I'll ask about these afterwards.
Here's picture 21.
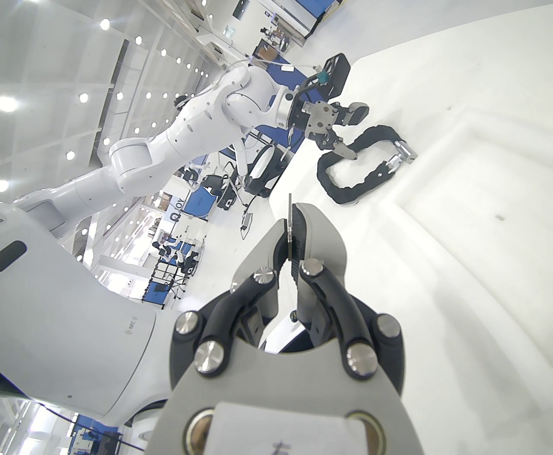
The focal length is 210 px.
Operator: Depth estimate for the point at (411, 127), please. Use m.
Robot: Around 0.366 metres.
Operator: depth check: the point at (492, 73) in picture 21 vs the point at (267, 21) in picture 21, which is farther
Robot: The point at (267, 21) in picture 21.
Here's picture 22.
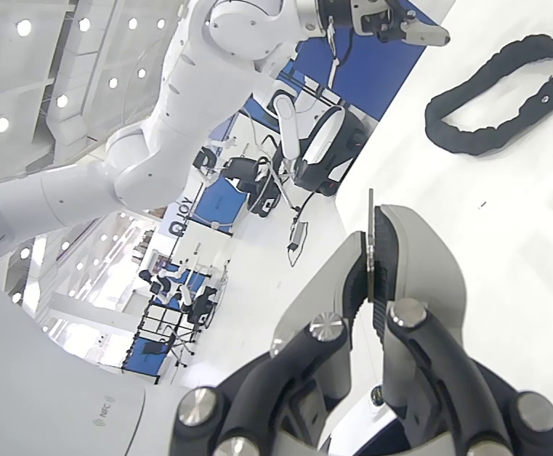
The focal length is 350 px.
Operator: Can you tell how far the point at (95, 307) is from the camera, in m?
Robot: Around 6.082 metres.
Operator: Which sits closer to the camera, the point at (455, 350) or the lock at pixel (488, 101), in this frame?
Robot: The point at (455, 350).
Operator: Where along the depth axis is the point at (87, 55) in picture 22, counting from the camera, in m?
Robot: Around 5.669 metres.
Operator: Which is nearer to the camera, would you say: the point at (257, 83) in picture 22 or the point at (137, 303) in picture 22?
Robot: The point at (257, 83) in picture 22.
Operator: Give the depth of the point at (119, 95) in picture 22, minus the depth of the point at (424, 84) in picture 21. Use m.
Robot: 6.380 metres.
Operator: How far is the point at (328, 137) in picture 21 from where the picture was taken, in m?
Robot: Around 0.407 metres.
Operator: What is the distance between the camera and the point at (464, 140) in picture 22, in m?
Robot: Around 0.412 metres.
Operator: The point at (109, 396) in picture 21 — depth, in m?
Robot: Around 0.324 metres.
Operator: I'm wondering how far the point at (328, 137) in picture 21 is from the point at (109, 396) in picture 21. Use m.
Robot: Around 0.627 metres.
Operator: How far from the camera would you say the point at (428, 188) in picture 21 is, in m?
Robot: Around 0.293 metres.
